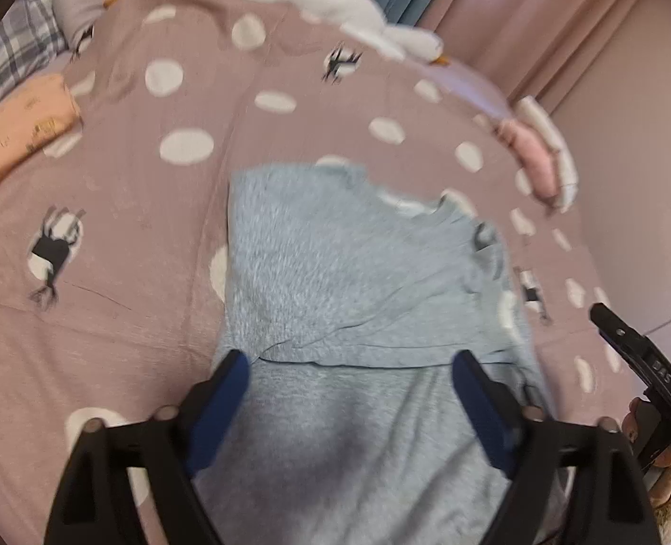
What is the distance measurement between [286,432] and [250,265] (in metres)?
0.13

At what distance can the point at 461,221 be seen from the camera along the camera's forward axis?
38.9 centimetres

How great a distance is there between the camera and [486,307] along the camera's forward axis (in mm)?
284

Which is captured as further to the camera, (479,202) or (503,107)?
(503,107)

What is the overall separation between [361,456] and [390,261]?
18.7cm

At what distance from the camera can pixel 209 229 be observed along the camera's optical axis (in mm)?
241

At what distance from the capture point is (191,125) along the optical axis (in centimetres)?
30.7

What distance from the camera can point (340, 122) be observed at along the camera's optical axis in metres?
0.43

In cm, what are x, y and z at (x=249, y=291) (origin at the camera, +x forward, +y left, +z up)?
(21.3, 6.4, -1.4)

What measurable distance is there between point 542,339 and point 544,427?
361mm

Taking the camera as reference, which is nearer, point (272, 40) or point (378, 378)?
point (378, 378)

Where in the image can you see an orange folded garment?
[16,127]

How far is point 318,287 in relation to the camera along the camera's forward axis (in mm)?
244

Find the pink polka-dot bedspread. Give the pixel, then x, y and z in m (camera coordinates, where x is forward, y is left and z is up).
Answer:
(130, 232), at (0.208, 0.181, 0.036)

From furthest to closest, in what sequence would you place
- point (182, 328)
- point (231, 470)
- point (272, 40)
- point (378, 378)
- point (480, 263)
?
point (272, 40) > point (480, 263) > point (378, 378) > point (182, 328) > point (231, 470)

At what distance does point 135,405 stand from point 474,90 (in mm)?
1219

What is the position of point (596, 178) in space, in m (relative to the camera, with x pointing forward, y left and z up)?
(0.905, -1.214, 0.455)

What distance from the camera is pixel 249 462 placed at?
0.15 m

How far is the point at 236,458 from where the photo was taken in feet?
0.48
